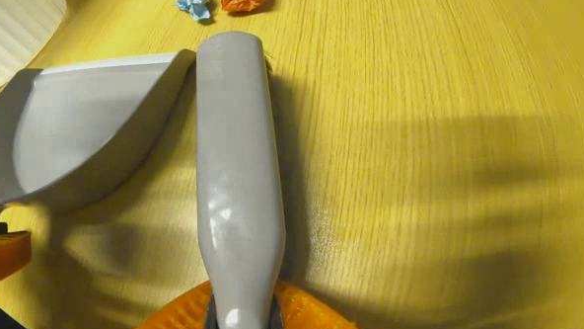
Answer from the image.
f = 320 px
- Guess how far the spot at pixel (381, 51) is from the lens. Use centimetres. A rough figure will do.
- 20 cm
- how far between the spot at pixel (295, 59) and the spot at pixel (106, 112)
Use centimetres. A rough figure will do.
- 14 cm
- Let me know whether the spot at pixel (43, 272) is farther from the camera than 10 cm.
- Yes
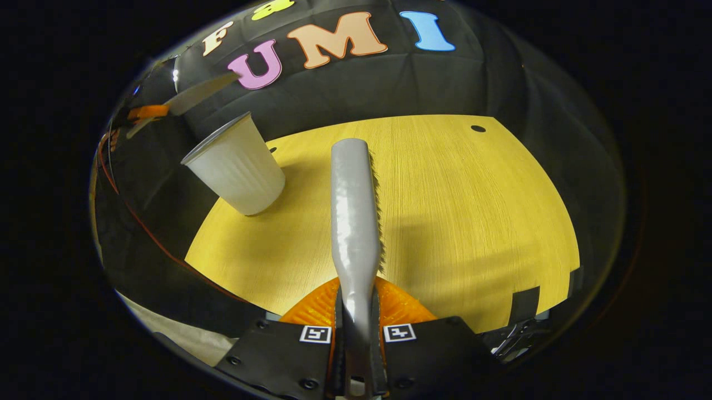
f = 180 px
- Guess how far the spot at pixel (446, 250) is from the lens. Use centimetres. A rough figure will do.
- 23 cm
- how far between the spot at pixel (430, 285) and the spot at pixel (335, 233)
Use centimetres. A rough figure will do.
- 17 cm
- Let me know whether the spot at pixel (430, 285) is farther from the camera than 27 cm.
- No
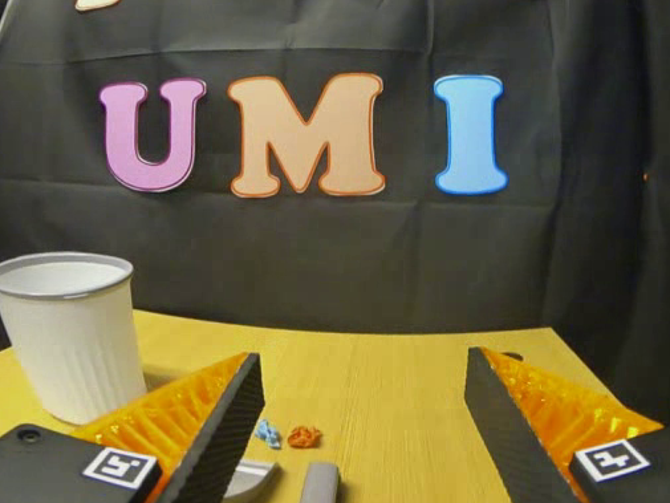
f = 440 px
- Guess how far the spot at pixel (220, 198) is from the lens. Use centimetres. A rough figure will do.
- 94 cm
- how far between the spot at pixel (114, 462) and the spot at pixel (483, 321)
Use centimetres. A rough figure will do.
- 97 cm
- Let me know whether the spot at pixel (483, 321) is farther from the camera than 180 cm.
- No
